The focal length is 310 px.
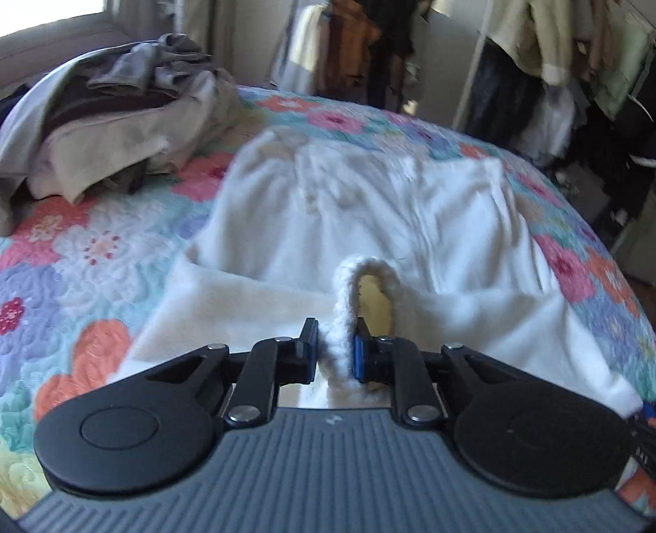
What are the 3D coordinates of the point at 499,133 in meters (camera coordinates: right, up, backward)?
(0.730, 0.523, -1.115)

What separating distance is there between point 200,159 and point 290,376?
1.523ft

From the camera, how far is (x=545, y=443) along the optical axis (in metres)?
0.042

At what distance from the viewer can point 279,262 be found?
301 mm

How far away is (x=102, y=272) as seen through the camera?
0.838 ft

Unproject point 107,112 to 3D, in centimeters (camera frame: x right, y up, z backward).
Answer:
(-32.2, 20.3, -31.7)

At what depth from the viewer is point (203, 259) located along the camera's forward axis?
10.59 inches

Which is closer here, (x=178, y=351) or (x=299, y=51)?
(x=178, y=351)

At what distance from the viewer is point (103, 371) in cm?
18.6

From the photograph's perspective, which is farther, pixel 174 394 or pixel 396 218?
pixel 396 218

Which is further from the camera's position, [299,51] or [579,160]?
[579,160]

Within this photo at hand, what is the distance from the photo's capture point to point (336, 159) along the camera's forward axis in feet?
1.505

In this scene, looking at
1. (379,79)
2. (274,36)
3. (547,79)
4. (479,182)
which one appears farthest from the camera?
(274,36)

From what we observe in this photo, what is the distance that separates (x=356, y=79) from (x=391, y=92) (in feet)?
0.497

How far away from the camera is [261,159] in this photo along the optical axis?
16.50 inches

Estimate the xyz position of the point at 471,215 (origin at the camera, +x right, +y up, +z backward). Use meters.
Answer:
(0.214, 0.059, -0.433)

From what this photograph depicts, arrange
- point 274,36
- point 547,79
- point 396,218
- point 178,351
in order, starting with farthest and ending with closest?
1. point 274,36
2. point 547,79
3. point 396,218
4. point 178,351

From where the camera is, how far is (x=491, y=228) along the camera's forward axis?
0.397 metres

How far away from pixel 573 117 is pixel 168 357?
1.638 m

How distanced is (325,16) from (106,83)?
0.959 metres

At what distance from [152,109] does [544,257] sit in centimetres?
64.4

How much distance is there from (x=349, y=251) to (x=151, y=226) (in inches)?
9.27

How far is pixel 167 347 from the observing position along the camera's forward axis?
0.200 meters
